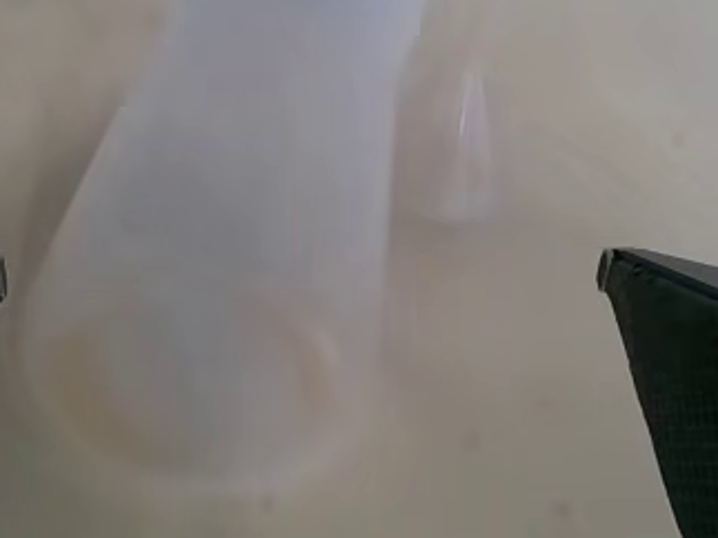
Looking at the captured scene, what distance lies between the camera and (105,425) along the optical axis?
0.657ft

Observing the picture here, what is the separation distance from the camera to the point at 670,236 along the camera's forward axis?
1.078 feet

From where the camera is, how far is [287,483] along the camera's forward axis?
0.674 ft

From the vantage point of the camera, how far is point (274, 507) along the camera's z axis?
0.660ft

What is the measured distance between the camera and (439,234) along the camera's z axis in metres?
0.285

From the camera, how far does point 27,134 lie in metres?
0.262

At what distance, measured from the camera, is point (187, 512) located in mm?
195

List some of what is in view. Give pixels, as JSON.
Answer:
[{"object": "bottle", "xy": [245, 238]}, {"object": "funnel", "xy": [463, 147]}]
